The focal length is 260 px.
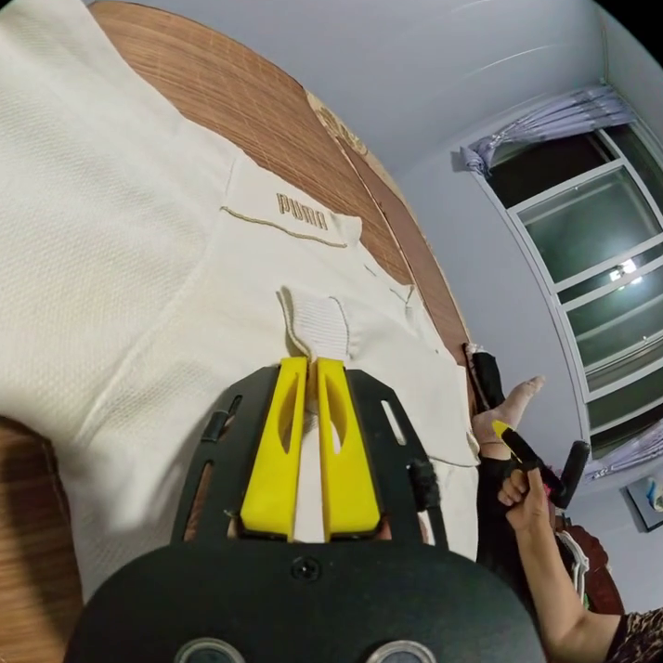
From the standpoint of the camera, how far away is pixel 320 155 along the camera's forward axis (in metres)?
0.507

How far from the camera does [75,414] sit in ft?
0.210

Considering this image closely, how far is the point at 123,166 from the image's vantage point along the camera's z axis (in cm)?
11.3

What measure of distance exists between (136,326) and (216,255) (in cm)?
7.6

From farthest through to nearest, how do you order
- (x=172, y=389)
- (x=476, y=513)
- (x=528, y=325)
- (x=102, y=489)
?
(x=528, y=325)
(x=476, y=513)
(x=172, y=389)
(x=102, y=489)

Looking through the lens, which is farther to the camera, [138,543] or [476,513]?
[476,513]

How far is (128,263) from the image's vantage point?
0.105m

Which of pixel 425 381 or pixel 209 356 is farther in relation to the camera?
pixel 425 381

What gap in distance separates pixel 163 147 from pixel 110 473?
0.214 m

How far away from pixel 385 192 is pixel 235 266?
1.042 metres

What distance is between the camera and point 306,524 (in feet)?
0.431

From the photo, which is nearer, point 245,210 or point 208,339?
point 208,339

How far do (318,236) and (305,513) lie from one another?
0.273 metres

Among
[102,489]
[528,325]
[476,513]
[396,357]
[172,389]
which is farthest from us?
[528,325]

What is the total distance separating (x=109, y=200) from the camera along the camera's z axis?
0.337ft

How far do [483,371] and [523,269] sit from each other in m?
1.417

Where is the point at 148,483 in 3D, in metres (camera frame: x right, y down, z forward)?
(-0.077, 0.062, 0.080)

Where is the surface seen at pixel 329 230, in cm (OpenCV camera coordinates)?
(-0.1, -12.7, 32.1)

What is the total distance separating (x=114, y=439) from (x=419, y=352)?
1.301 feet

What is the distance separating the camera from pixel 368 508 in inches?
2.35

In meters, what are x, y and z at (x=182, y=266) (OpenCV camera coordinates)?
(-0.084, -0.039, 0.134)

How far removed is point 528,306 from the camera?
166.1 cm

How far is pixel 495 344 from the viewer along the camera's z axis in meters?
1.725
